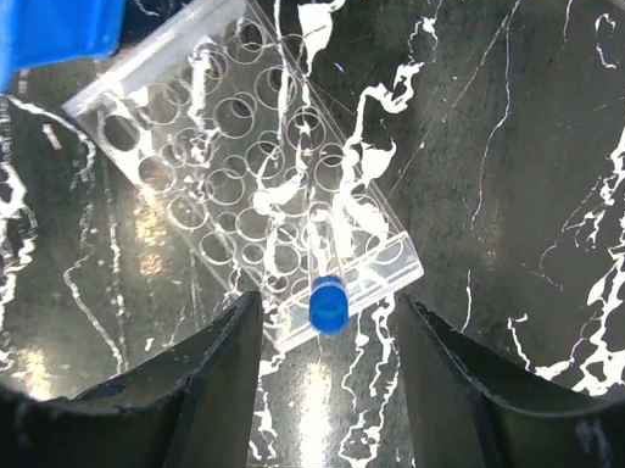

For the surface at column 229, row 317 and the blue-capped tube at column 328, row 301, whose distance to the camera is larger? Given the surface at column 229, row 317 and the blue-capped tube at column 328, row 301, the farther one from the lens is the blue-capped tube at column 328, row 301.
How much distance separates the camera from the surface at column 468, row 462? The surface at column 468, row 462 appears at a camera distance of 7.0 centimeters.
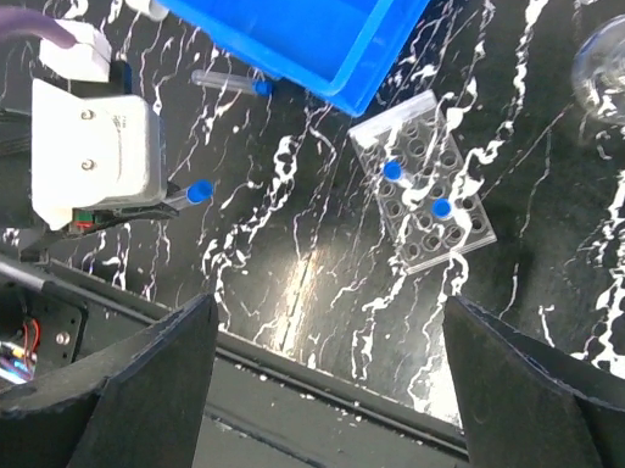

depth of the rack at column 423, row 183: From where the picture was taken, the rack at column 423, row 183 is about 41.4 centimeters away.
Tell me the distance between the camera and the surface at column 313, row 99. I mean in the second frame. The surface at column 313, row 99 has a depth from the camera of 45.2 centimeters.
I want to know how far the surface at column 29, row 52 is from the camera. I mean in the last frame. The camera is separated from the surface at column 29, row 52 by 57.2 centimeters.
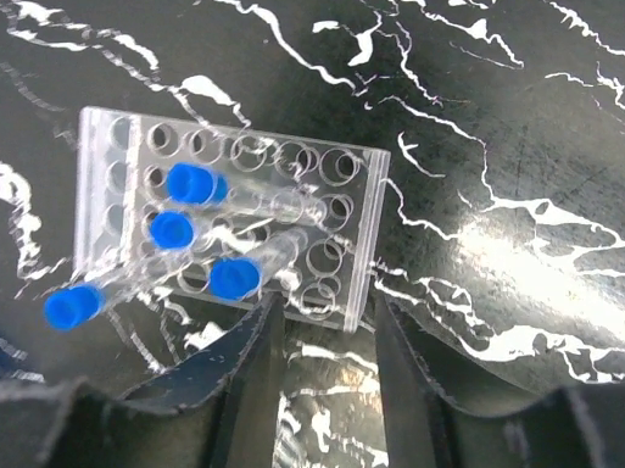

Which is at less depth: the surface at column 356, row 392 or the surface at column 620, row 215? Between the surface at column 356, row 392 and the surface at column 620, row 215, the one closer to the camera is the surface at column 620, row 215.
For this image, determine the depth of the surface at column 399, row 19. From the viewpoint of this photo, the surface at column 399, row 19 is 21.0 centimeters away.
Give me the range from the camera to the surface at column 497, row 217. The distance from the camera to the surface at column 497, row 217 is 21.1 centimeters.
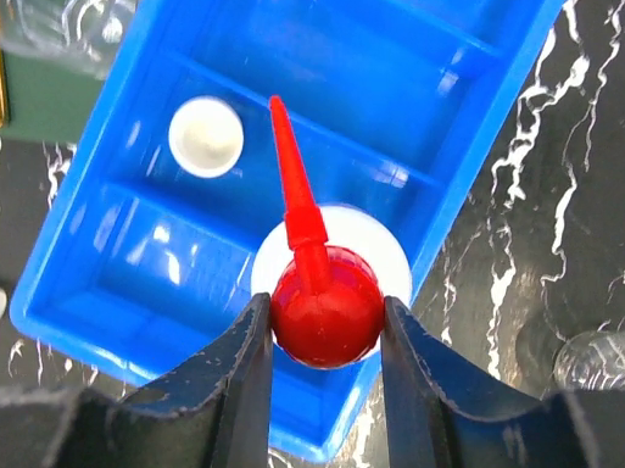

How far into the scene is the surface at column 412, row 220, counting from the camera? The distance between the lens and the surface at column 412, row 220 is 31.0 centimeters.
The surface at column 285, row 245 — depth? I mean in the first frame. Seen from the camera, the surface at column 285, row 245 lies at a depth of 23.1 centimeters.
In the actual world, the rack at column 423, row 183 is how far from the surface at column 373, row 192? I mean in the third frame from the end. Measured in 3D, the distance from the rack at column 423, row 183 to the surface at column 373, row 192 is 4.6 centimeters.
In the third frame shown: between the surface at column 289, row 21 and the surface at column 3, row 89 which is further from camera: As for the surface at column 289, row 21 and the surface at column 3, row 89, the farther away is the surface at column 3, row 89.
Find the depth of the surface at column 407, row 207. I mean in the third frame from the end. In camera coordinates, the surface at column 407, row 207 has a depth of 41.9 centimeters.
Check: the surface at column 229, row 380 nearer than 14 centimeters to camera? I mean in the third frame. yes
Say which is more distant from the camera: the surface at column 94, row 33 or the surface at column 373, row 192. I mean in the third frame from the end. Between the surface at column 94, row 33 and the surface at column 373, row 192, the object deeper in the scene is the surface at column 373, row 192.
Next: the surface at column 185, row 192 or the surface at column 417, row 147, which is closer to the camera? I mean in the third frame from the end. Between the surface at column 417, row 147 and the surface at column 185, row 192, the nearer to the camera turns out to be the surface at column 185, row 192.
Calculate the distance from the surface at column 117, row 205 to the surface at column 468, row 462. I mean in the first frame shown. The vector from the surface at column 117, row 205 to the surface at column 468, row 462 has a length of 19.9 centimeters.
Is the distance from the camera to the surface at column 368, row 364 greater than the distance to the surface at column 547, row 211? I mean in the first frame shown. yes
